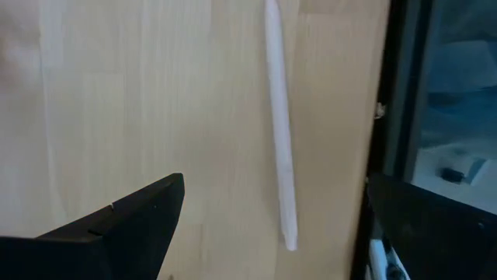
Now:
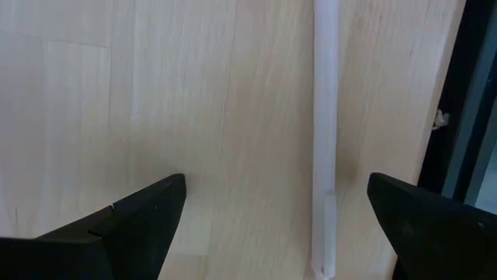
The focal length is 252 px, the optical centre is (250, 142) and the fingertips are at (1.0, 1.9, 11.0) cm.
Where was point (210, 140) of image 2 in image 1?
[197, 141]
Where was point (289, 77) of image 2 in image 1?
[251, 90]
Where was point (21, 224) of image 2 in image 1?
[69, 207]
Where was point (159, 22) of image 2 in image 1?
[157, 59]
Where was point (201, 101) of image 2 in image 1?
[190, 113]
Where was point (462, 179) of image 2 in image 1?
[400, 158]
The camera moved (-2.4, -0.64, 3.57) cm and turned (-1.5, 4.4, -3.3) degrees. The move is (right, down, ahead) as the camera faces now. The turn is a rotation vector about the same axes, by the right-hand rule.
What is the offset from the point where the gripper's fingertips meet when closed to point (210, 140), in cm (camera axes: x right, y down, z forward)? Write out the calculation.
Same point in image 1: (197, 141)
Lens distortion: small
Corrected for the turn = (197, 141) rotated by (1.5, -4.4, 3.3) degrees = (177, 131)
Disparity in x = 177 - 210 = -33 px
Pixels from centre = 177 - 250 = -73 px
Depth = (focal length * move right - pixels from centre * move ahead) / disparity = (252 * (-2.4) - (-73) * 3.57) / (-33) = (-604.8 - (-260.61)) / (-33) = -344.19 / (-33) = 10.4 cm
Right of the camera = (x - centre x) * depth / focal length = (210 - 250) * 10.4 / 252 = -1.7 cm
Down from the camera = (y - centre y) * depth / focal length = (140 - 142) * 10.4 / 252 = -0.1 cm
From the fingertips = (right, down, depth) - fingertips = (-1.7, -0.1, 10.4) - (1.0, 1.9, 11.0) = (-2.7, -2.0, -0.6) cm
Is that point where the fingertips would close? no
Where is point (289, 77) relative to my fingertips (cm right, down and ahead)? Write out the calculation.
Same point in image 1: (251, 90)
Lens distortion: small
Corrected for the turn = (251, 90) rotated by (1.5, -4.4, 3.3) degrees = (235, 83)
Disparity in x = 235 - 289 = -54 px
Pixels from centre = 235 - 250 = -15 px
Depth = (focal length * move right - pixels from centre * move ahead) / disparity = (252 * (-2.4) - (-15) * 3.57) / (-54) = (-604.8 - (-53.55)) / (-54) = -551.25 / (-54) = 10.2 cm
Right of the camera = (x - centre x) * depth / focal length = (289 - 250) * 10.2 / 252 = 1.6 cm
Down from the camera = (y - centre y) * depth / focal length = (77 - 142) * 10.2 / 252 = -2.6 cm
From the fingertips = (right, down, depth) - fingertips = (1.6, -2.6, 10.2) - (1.0, 1.9, 11.0) = (0.6, -4.5, -0.8) cm
Is that point where the fingertips would close? no
